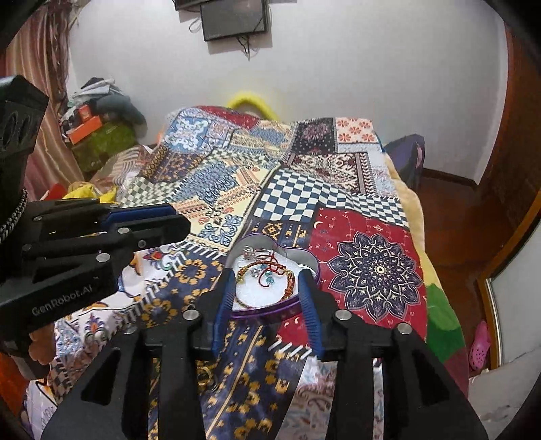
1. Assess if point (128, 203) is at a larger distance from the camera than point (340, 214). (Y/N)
Y
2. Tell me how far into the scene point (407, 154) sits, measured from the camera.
I'd estimate 1016 millimetres.
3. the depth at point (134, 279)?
I'd estimate 229 millimetres.
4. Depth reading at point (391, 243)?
About 237 millimetres.
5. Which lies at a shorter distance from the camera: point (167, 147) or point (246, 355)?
Should be point (246, 355).
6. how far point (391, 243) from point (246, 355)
roughly 220 millimetres
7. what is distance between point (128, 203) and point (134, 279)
Estimated: 322 millimetres.
